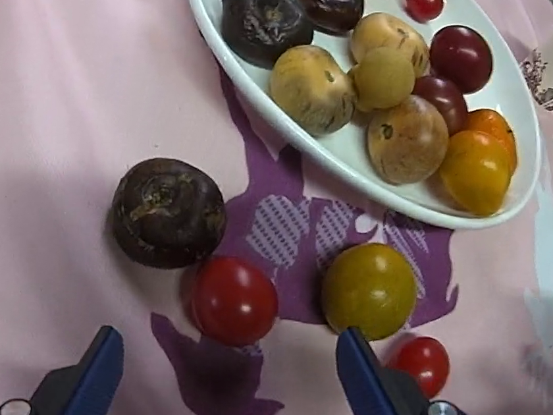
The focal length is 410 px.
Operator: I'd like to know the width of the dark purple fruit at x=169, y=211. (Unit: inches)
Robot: approximately 1.6 inches
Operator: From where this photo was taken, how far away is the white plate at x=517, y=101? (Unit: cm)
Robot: approximately 23.5 centimeters
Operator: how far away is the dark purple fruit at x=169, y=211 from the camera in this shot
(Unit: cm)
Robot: approximately 14.1 centimeters
